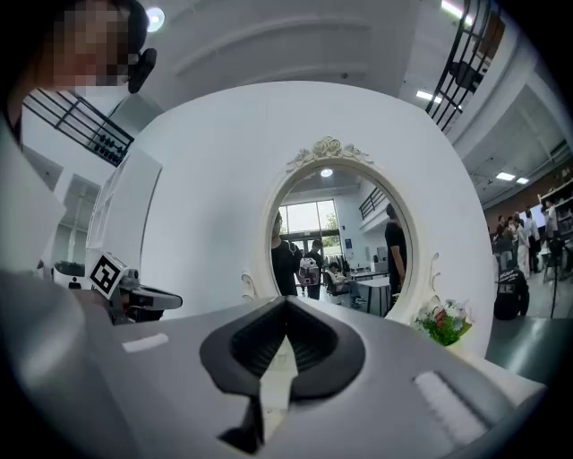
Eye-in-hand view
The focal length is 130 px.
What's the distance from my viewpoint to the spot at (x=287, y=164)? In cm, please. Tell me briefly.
45.0 centimeters, roughly.
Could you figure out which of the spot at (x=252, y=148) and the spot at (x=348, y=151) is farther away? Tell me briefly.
It's the spot at (x=252, y=148).
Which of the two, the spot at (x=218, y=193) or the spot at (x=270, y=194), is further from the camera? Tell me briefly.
It's the spot at (x=218, y=193).
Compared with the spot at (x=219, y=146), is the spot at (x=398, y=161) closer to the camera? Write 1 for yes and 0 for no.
1
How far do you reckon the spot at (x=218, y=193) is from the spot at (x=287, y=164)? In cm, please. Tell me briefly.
Looks like 32.0 centimeters.
